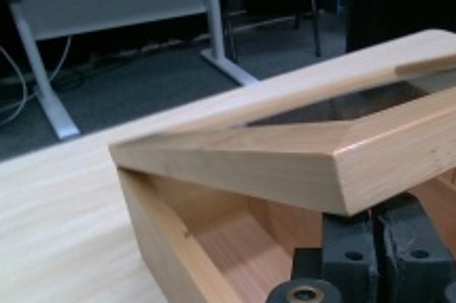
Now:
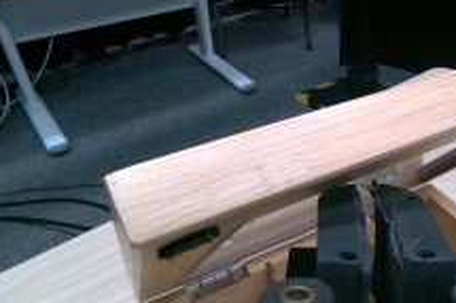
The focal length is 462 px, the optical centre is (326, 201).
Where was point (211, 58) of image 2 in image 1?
[222, 62]
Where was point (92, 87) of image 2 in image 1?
[106, 86]
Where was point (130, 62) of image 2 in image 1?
[144, 65]
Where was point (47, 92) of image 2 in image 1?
[63, 90]
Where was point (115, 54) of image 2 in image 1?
[130, 57]
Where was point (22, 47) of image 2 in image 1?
[41, 45]
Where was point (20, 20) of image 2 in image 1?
[40, 17]
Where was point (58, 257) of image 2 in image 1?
[58, 152]
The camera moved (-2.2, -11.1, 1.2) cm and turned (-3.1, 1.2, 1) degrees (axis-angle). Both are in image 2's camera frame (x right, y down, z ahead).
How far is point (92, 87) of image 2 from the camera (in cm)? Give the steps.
In image 1: (106, 86)
Lens distortion: small
With the camera's turn undone = (106, 86) rotated by (3.1, -1.2, -1) degrees = (88, 62)
Disparity in y = 62 - 87 = -25 px
Pixels from centre = 62 - 201 = -139 px
Depth = (focal length · move down - pixels from centre · move ahead) / disparity = (462 · (-11.1) - (-139) · 1.2) / (-25) = (-5128.2 - (-166.8)) / (-25) = -4961.4 / (-25) = 198.5 cm
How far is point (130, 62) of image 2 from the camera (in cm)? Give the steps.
In image 1: (144, 65)
Lens distortion: small
With the camera's turn undone = (144, 65) rotated by (3.1, -1.2, -1) degrees = (127, 39)
Disparity in y = 39 - 62 = -23 px
Pixels from centre = 39 - 201 = -162 px
Depth = (focal length · move down - pixels from centre · move ahead) / disparity = (462 · (-11.1) - (-162) · 1.2) / (-23) = (-5128.2 - (-194.4)) / (-23) = -4933.8 / (-23) = 214.5 cm
